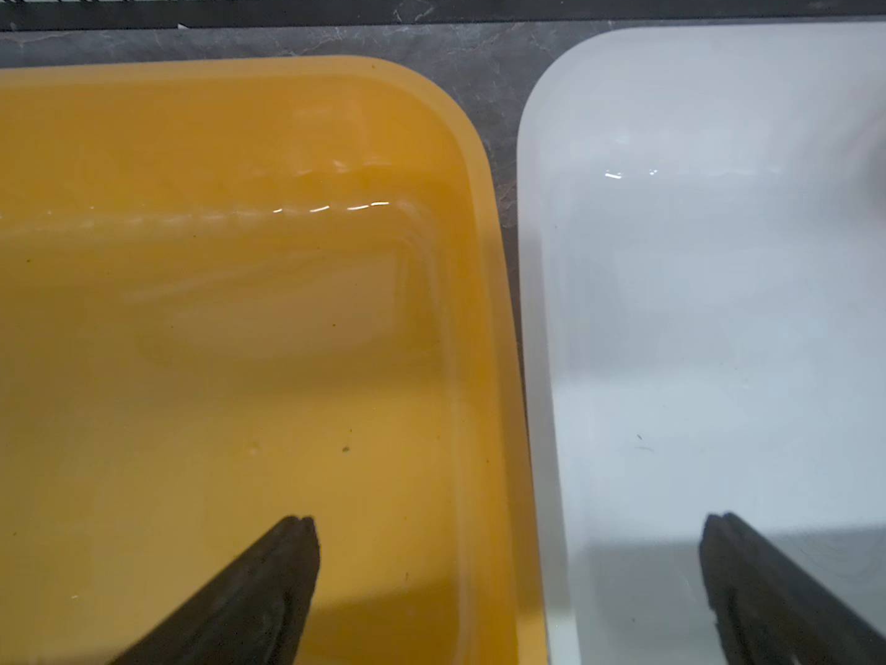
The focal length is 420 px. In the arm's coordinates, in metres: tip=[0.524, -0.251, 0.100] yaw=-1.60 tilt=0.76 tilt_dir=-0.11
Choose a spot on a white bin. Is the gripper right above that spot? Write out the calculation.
White bin: at (752, 371)
Where the gripper would land: (500, 513)
Error right in the image ≈ 0.125 m
Error up in the image ≈ 0.046 m
Image right, in the arm's axes = (cos(yaw), sin(yaw)) = (cos(-1.60), sin(-1.60)) = (-0.029, -1.000)
Image up, in the arm's axes = (-sin(yaw), cos(yaw)) = (1.000, -0.029)
Move = error right × image right + error up × image up = 0.125 × (-0.029, -1.000) + 0.046 × (1.000, -0.029) = (0.042, -0.126) m
New position = tip + move = (0.524, -0.251) + (0.042, -0.126) = (0.566, -0.377) m
Length of the move = √(0.042² + (-0.126)²) = 0.133 m
Lined up (within 0.02 m)? 0.133 ≥ 0.02, so no
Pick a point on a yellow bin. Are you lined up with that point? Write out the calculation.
Yellow bin: at (174, 308)
Where the gripper would land: (500, 513)
Error right in the image ≈ -0.146 m
Error up in the image ≈ 0.071 m
Image right, in the arm's axes = (cos(yaw), sin(yaw)) = (cos(-1.60), sin(-1.60)) = (-0.029, -1.000)
Image up, in the arm's axes = (-sin(yaw), cos(yaw)) = (1.000, -0.029)
Move = error right × image right + error up × image up = -0.146 × (-0.029, -1.000) + 0.071 × (1.000, -0.029) = (0.075, 0.144) m
New position = tip + move = (0.524, -0.251) + (0.075, 0.144) = (0.599, -0.107) m
Length of the move = √(0.075² + 0.144²) = 0.162 m
Lined up (within 0.02 m)? 0.162 ≥ 0.02, so no
